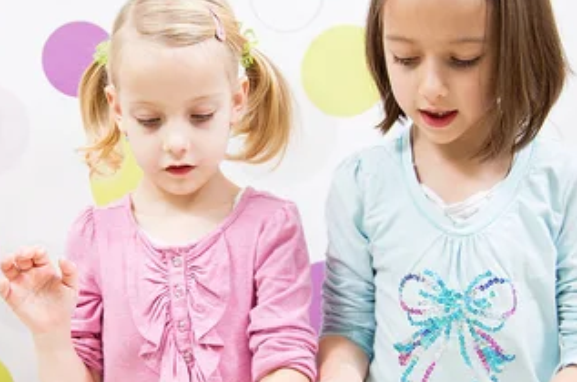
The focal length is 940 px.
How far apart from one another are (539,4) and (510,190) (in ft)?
0.60

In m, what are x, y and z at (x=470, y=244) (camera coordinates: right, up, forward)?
(0.18, -0.05, 0.96)

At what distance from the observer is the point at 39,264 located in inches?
32.9

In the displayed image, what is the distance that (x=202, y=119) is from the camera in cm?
92

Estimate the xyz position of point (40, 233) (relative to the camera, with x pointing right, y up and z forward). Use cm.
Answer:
(-32, -6, 120)

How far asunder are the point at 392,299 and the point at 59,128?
494mm

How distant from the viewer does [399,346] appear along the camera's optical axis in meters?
0.98

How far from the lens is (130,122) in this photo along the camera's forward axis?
0.92 metres

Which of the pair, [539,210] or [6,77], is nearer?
[539,210]

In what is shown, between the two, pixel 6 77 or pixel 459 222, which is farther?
pixel 6 77

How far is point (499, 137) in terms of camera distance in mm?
966

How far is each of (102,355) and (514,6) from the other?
0.55 meters

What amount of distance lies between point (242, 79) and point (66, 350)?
0.33m

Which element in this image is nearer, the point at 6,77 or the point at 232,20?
the point at 232,20

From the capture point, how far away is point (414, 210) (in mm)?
990

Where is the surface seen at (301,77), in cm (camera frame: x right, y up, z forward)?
(2, 15, 125)

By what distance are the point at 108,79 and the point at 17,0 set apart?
26 cm

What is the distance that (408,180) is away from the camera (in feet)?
3.29

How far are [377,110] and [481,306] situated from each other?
39 centimetres

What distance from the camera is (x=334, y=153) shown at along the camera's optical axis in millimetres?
1269

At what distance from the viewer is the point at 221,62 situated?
93 centimetres
